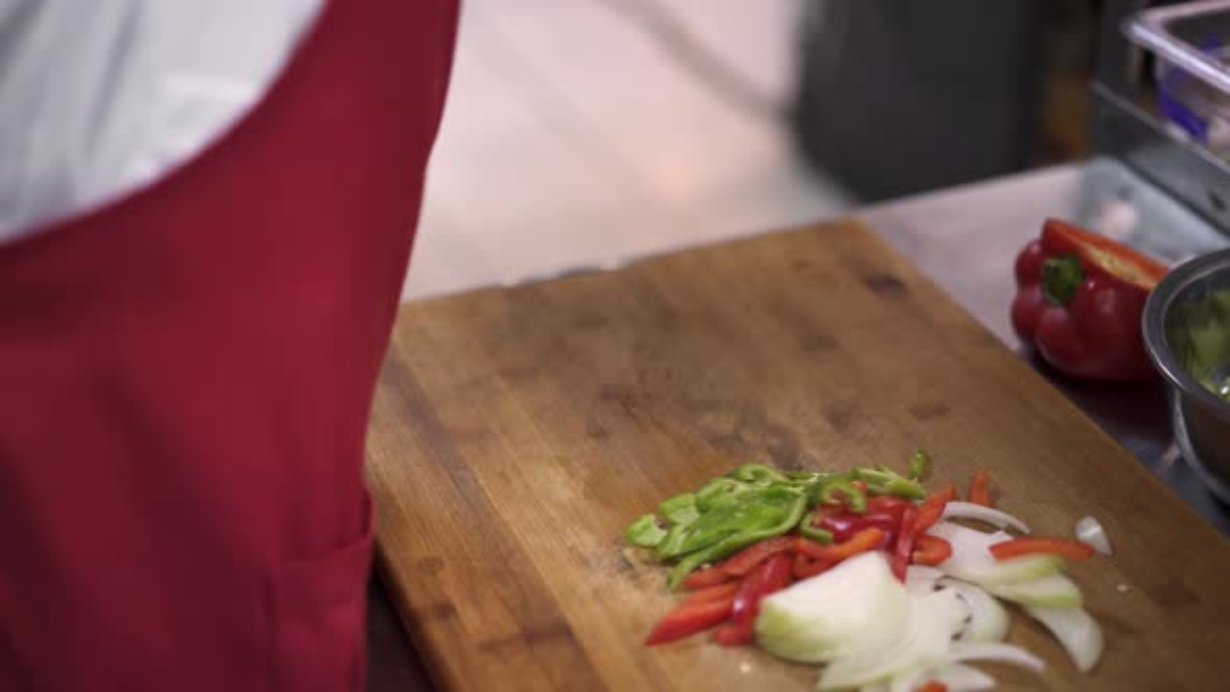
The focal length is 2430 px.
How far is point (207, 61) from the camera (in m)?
0.904
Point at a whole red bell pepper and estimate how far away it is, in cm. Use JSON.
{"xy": [1085, 303], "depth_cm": 124.4}
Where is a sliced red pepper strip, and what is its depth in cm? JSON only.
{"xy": [1041, 547], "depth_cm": 109.9}
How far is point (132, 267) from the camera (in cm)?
91.4
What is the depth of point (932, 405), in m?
1.236
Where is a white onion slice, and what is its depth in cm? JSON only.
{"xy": [995, 653], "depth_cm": 106.1}
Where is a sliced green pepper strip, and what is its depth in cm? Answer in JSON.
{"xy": [736, 542], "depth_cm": 111.0}
